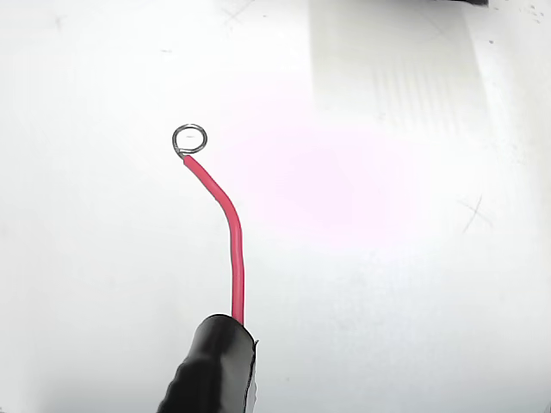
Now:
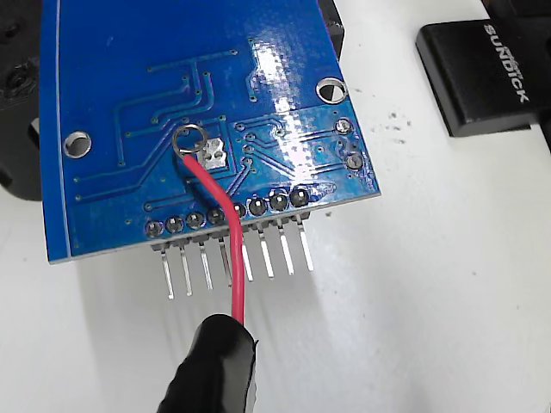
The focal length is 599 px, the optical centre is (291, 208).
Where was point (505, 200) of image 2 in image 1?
out of view
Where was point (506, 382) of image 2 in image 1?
out of view
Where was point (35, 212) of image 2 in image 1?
out of view
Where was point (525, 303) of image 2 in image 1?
out of view
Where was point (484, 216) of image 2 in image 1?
out of view
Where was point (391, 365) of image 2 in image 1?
[526, 135]
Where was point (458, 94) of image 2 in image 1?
out of view
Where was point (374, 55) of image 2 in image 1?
out of view
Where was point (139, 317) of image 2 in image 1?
[358, 64]
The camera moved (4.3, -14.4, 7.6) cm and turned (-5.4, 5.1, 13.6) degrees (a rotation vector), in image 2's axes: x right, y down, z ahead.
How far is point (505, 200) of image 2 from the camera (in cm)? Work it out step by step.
Match in image 1: out of view, so can't triangulate
Depth ≈ 22.9 cm
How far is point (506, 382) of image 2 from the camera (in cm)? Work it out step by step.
Match in image 1: out of view, so can't triangulate
Depth ≈ 20.4 cm
